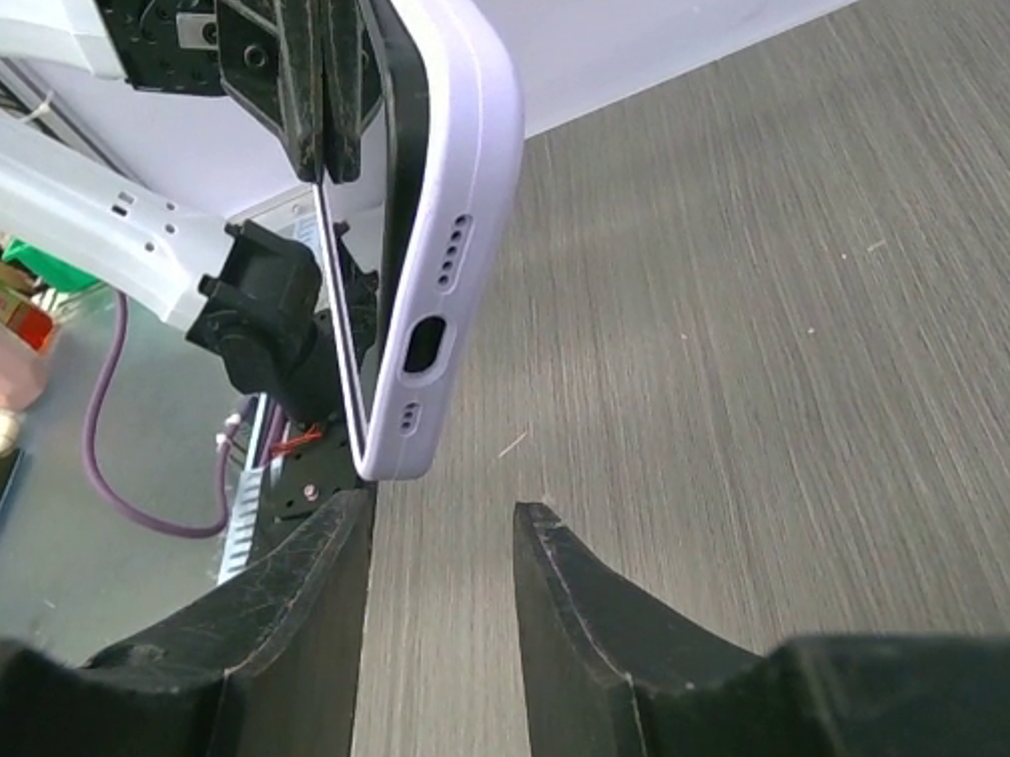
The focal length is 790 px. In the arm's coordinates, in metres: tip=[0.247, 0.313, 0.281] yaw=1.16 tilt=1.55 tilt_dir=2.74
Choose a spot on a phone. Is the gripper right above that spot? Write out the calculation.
Phone: pixel (445, 133)
Spot straight below the gripper: (437, 516)
Error right in the picture: about 0.035 m
Error up in the picture: about 0.003 m
Picture right, in the arm's axes = (cos(yaw), sin(yaw)) = (cos(1.16), sin(1.16)) = (0.399, 0.917)
Picture up, in the arm's axes = (-sin(yaw), cos(yaw)) = (-0.917, 0.399)
Move = error right * picture right + error up * picture up = 0.035 * (0.399, 0.917) + 0.003 * (-0.917, 0.399) = (0.011, 0.033) m
New position = tip + move = (0.247, 0.313) + (0.011, 0.033) = (0.258, 0.346) m
Length of the move = sqrt(0.011^2 + 0.033^2) = 0.035 m
Lined up (within 0.02 m)? 0.035 >= 0.02, so no
